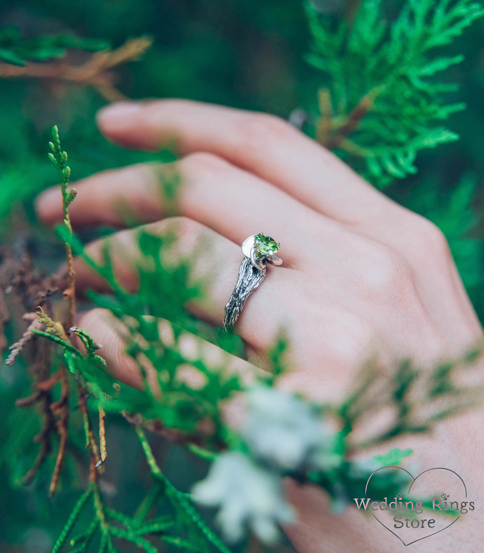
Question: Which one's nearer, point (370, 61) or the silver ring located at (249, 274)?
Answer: The silver ring located at (249, 274)

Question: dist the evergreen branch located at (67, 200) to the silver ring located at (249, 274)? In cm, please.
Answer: Approximately 4.6 cm

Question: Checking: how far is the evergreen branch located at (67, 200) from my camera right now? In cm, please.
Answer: Approximately 10.9 cm

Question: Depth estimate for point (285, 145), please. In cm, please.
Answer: Approximately 16.2 cm

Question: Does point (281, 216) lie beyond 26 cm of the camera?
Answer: No

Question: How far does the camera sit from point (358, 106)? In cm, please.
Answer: Approximately 16.6 cm

